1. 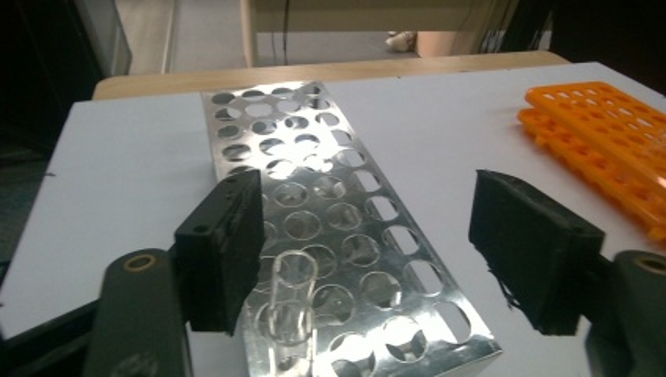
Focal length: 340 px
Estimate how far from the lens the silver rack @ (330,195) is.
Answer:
19.8 centimeters
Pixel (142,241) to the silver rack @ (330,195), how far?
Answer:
15.3 centimeters
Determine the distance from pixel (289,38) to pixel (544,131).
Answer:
212.8 centimeters
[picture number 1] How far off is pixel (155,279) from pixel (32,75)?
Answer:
140.7 centimeters
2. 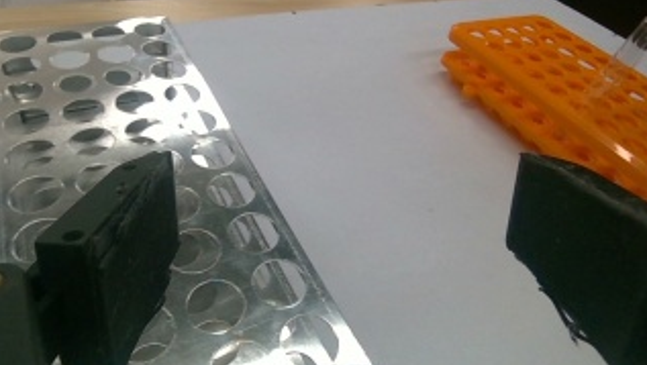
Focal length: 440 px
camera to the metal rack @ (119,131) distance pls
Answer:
19.3 centimeters
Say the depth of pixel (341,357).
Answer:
14.2 centimeters
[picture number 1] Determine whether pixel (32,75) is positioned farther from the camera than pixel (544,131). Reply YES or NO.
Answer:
YES
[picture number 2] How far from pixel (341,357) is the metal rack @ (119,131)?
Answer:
13.5 centimeters
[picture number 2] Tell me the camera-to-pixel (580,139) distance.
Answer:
31.7 centimeters
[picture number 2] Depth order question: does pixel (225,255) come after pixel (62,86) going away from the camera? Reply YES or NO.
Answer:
NO
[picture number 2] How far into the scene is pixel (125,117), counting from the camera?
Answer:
20.1 centimeters
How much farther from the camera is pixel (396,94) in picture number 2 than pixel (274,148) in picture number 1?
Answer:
16.5 centimeters
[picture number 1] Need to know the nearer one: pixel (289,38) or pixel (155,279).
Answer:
pixel (155,279)
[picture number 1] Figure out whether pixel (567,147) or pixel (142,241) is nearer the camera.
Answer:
pixel (142,241)
